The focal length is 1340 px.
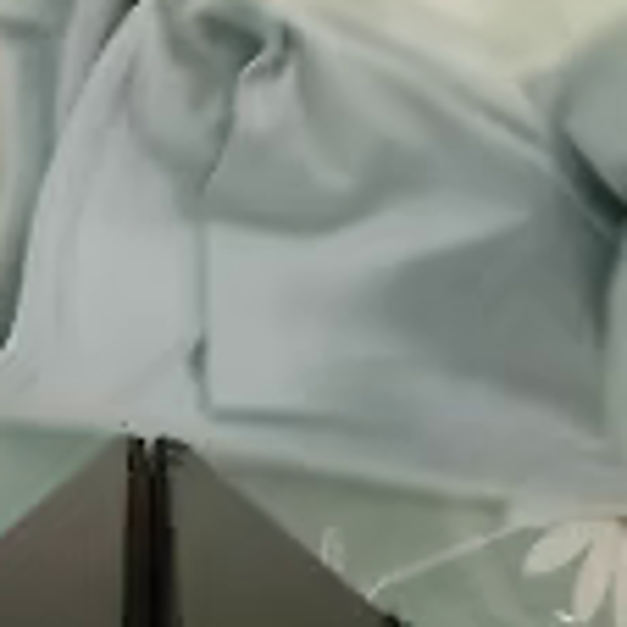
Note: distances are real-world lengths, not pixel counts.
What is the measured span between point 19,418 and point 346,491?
12.0 centimetres

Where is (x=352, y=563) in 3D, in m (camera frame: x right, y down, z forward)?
(0.013, 0.087, 0.473)

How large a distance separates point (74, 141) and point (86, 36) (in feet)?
0.120

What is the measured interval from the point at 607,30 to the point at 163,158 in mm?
195

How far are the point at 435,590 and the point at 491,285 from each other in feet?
0.370

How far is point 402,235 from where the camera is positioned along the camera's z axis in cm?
48.8

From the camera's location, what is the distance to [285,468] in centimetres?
46.5

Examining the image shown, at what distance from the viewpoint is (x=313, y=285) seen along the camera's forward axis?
0.473m

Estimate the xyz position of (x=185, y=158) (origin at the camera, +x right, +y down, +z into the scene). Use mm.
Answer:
(-44, -54, 457)

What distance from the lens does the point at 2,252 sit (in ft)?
1.401

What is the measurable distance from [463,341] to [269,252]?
8.1cm

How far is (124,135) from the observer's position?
1.469 feet

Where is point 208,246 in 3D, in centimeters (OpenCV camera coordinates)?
(-3.6, -2.3, 45.9)

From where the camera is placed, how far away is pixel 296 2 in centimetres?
47.9

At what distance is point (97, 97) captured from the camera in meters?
0.444

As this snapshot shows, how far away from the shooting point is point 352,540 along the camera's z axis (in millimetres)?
474

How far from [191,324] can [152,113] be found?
0.241 feet

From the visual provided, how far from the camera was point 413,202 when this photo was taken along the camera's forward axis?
49.1 centimetres
